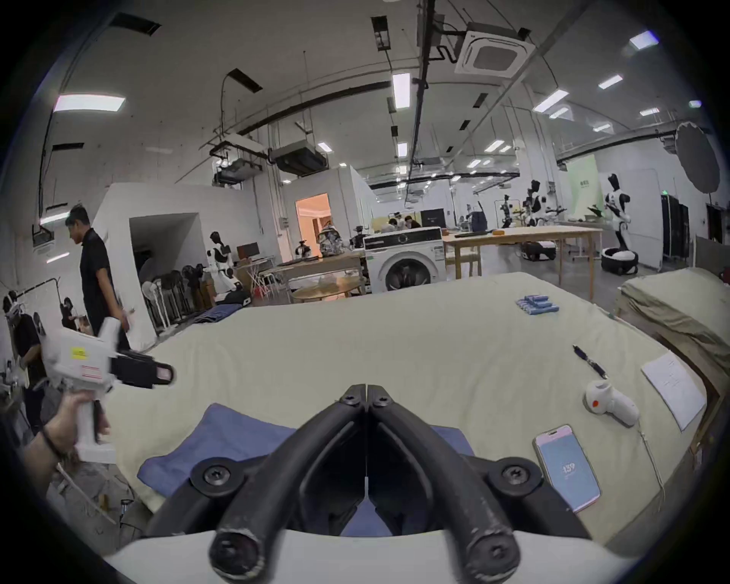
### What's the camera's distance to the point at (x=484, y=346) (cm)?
50 cm

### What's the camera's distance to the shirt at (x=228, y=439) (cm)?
32 cm

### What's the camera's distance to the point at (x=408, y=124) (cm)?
698 cm

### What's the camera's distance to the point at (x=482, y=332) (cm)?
56 cm

